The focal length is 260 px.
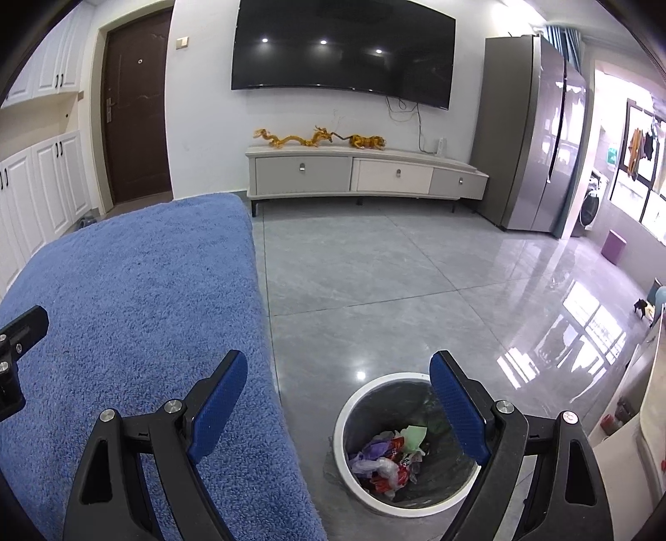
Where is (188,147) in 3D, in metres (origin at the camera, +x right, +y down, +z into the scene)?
(-0.988, -0.892, 1.311)

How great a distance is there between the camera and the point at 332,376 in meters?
0.672

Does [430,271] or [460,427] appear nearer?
[460,427]

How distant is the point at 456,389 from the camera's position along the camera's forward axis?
0.268 feet

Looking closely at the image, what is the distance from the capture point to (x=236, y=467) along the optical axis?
0.113 m

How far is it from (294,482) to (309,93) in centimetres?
177.7

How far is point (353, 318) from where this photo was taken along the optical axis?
0.858 m

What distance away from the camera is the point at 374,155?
1.419 m

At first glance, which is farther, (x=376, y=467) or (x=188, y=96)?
(x=188, y=96)

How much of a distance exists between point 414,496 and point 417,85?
2071mm

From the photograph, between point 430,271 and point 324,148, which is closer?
point 430,271

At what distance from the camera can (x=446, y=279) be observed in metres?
1.090

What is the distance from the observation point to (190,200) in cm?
42.8

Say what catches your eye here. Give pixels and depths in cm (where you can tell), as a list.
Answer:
- round white-rimmed trash bin (354, 400): 35.8 cm
- wall TV (341, 50)
- grey fridge (529, 129): 118.0 cm
- white TV cabinet (366, 175): 148.9 cm

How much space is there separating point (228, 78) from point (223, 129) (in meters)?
0.357

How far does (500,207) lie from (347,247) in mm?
1347

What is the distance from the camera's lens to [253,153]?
4.060 ft

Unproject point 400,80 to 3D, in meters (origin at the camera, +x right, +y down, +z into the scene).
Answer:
(0.419, -1.375, 1.301)
